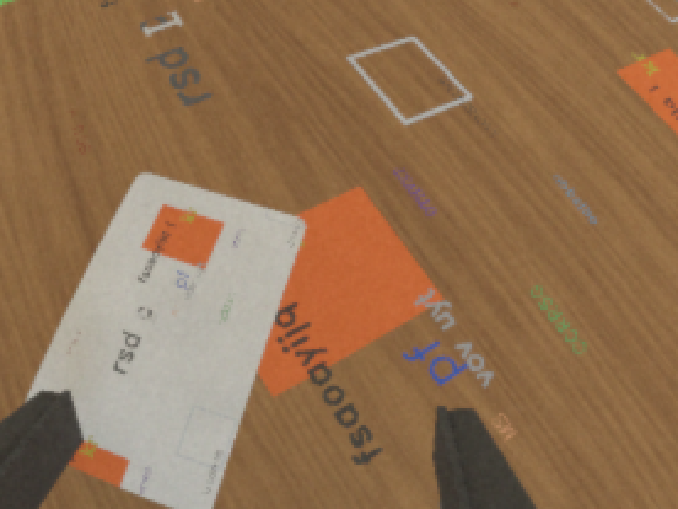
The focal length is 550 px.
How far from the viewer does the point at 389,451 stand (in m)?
0.131

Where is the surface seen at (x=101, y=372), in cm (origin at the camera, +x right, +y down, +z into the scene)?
(-6.0, 3.1, 13.0)

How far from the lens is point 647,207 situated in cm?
17.8

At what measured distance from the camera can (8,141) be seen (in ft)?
0.524

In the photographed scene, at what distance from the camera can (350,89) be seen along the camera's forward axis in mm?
187

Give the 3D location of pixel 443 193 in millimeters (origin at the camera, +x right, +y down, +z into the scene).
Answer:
(33, -19, 170)

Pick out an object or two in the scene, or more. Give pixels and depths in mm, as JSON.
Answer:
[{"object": "card", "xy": [170, 338], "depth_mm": 137}]

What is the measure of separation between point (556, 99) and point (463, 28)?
5.0 cm

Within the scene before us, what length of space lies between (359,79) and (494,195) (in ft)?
0.208

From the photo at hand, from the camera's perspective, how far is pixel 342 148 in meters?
0.174

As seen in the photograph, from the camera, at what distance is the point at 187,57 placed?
0.186 metres

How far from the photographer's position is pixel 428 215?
0.542ft

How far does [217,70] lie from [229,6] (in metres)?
0.038

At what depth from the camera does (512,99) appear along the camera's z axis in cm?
19.5
